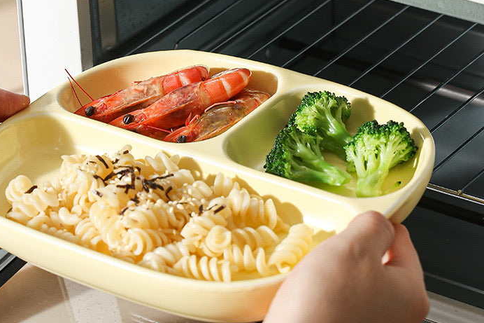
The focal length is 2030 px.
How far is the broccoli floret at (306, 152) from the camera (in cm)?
95.7
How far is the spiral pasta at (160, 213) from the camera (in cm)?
92.3
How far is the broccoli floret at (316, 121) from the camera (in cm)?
97.0
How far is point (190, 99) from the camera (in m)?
1.002
